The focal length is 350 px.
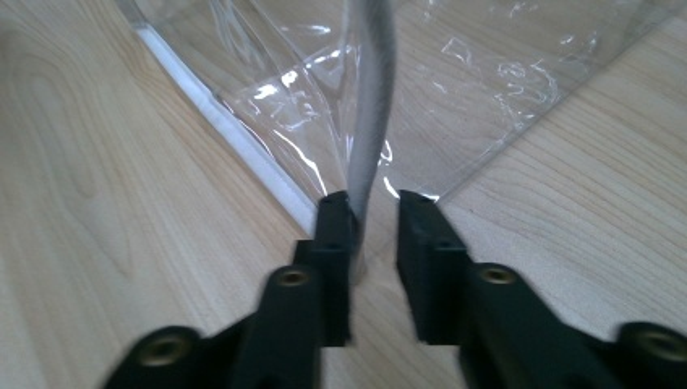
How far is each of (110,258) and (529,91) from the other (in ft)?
0.673

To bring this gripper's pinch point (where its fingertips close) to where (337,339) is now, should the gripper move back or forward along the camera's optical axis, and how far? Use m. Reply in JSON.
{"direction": "back", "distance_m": 0.035}

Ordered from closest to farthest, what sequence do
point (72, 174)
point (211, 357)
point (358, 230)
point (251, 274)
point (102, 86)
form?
point (211, 357) < point (358, 230) < point (251, 274) < point (72, 174) < point (102, 86)

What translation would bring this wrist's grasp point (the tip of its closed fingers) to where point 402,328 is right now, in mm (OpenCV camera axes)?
(13, 42, 16)

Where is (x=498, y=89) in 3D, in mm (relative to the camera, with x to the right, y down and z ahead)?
(76, -51, 172)

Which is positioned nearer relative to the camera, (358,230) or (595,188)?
(358,230)

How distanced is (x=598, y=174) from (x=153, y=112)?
21.3 centimetres

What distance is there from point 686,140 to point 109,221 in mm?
256

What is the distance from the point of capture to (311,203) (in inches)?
6.03

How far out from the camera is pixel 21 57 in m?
0.209

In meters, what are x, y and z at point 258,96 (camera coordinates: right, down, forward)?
(-0.044, -0.051, 0.182)

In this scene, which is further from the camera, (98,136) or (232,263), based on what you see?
(98,136)

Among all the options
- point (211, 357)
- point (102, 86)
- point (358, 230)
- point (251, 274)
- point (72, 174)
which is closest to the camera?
point (211, 357)

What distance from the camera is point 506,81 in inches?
6.84

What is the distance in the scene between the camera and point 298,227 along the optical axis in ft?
0.487

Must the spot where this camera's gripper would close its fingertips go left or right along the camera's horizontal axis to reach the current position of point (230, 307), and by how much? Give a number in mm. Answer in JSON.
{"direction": "left", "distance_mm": 52}

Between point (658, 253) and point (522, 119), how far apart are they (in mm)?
75

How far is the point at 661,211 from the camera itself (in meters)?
0.140

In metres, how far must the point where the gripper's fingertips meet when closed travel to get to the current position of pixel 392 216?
0.036

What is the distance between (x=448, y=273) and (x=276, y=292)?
0.116ft

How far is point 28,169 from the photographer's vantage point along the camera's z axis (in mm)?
173

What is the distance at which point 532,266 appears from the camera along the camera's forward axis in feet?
0.438

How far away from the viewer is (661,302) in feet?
0.410

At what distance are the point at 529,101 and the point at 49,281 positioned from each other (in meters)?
0.228

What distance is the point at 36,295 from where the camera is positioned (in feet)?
0.472

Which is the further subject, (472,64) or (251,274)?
(472,64)

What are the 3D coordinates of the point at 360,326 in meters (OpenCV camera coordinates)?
(0.006, 0.049, 0.129)
